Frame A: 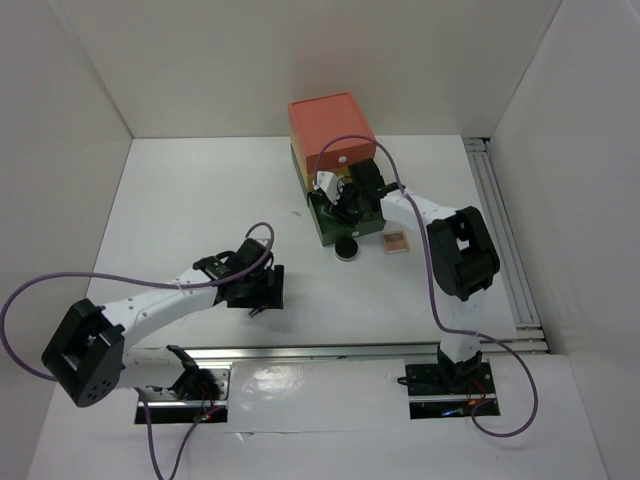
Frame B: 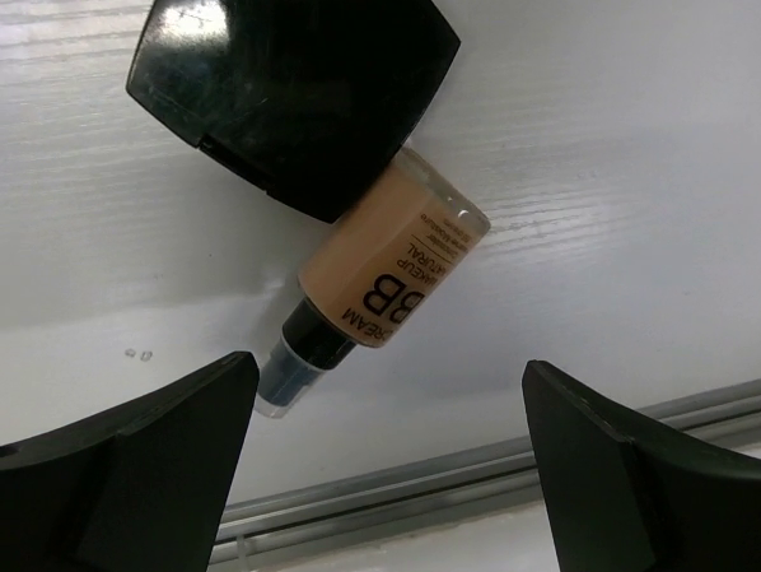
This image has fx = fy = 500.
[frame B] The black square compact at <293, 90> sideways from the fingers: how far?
Left 23 mm.
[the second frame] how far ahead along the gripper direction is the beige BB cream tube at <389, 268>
16 mm.
